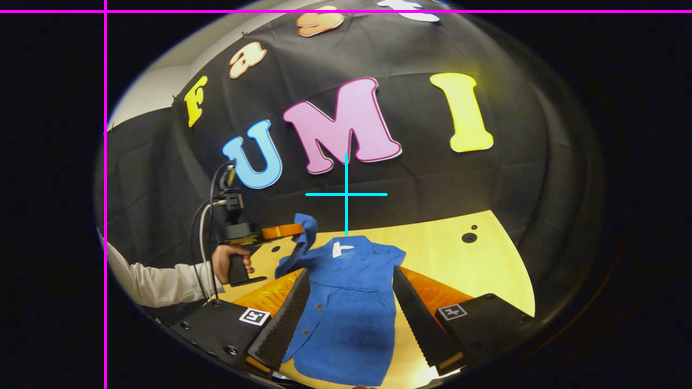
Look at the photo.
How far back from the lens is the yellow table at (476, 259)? Around 384 mm.
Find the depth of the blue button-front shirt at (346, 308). Around 371 mm.
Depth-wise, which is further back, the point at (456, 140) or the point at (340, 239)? The point at (340, 239).
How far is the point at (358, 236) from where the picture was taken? Around 691 mm.
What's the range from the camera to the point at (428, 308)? Around 72 mm.
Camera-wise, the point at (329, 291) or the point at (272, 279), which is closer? The point at (329, 291).
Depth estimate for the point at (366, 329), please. Around 288 mm.
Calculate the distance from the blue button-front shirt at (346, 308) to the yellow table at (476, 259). Around 406 mm.
